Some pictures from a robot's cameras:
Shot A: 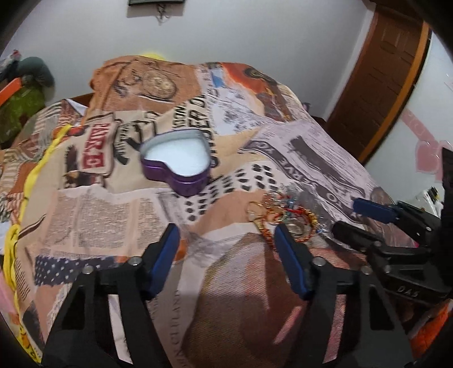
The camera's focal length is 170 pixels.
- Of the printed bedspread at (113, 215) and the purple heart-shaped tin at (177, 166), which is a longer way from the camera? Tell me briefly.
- The purple heart-shaped tin is further.
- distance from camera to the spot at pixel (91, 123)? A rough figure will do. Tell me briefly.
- Roughly 337 mm.
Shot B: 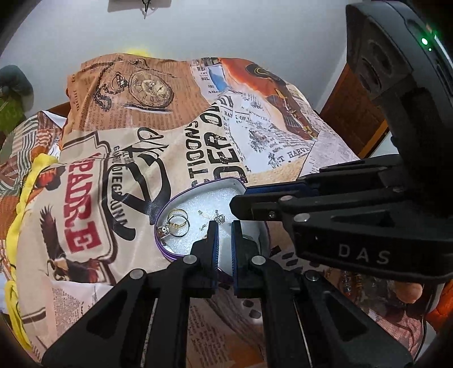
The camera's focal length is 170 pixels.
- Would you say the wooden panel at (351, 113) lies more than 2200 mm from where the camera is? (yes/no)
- No
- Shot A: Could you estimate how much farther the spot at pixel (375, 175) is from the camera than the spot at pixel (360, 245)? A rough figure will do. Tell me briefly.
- Depth difference is 787 mm.
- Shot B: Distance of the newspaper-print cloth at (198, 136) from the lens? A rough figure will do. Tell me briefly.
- Roughly 240 mm.
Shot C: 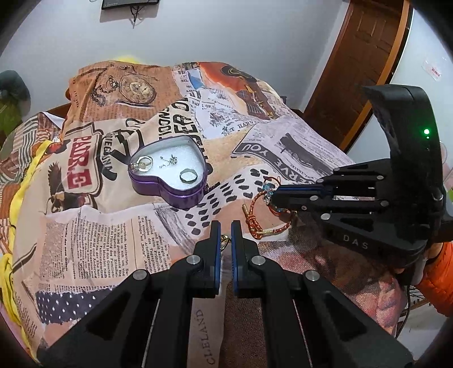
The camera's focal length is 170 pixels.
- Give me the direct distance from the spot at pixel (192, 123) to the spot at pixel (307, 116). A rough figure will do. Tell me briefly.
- Straight line: 2126 mm.
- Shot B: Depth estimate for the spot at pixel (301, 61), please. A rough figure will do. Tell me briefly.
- It's roughly 1294 mm from the lens.
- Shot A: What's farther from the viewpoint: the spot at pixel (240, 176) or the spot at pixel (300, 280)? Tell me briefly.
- The spot at pixel (240, 176), I'd say.
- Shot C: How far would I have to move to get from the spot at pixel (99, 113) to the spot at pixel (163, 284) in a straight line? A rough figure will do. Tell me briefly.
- My estimate is 461 mm.
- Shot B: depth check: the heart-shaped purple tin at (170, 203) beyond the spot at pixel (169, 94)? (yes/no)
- No
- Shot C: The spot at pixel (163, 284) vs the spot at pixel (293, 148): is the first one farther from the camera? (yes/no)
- No
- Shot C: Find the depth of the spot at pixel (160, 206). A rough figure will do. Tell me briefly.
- Estimated at 194 mm.
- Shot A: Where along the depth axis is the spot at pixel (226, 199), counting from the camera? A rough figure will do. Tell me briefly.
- The camera is 178 mm from the spot at pixel (226, 199).
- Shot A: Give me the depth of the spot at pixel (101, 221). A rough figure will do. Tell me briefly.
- Approximately 152 mm.
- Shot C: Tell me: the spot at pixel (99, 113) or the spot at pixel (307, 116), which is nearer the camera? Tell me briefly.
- The spot at pixel (99, 113) is closest.
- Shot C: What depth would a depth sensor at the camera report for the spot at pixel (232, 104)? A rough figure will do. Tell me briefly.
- That's 430 mm.
